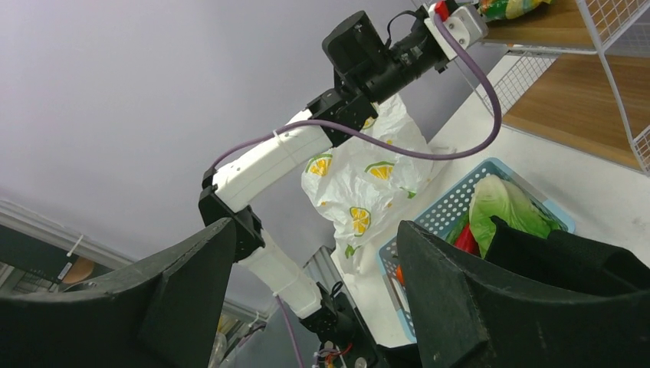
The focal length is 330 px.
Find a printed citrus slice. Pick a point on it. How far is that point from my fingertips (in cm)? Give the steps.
Where the fingertips would meet: at (315, 224), depth ≈ 14.9 cm
Printed citrus slice: at (359, 214), depth ≈ 69.0 cm
Forward = object depth - fingertip depth = 69.0 - 14.9 = 54.1 cm
Right of the fingertips ≈ 8.0 cm
Down from the fingertips ≈ 4.5 cm
Straight-line distance = sqrt(forward^2 + right^2 + down^2) = sqrt(54.1^2 + 8.0^2 + 4.5^2) = 54.9 cm
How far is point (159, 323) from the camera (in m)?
0.08
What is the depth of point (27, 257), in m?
0.76
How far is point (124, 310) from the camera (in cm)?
6.4
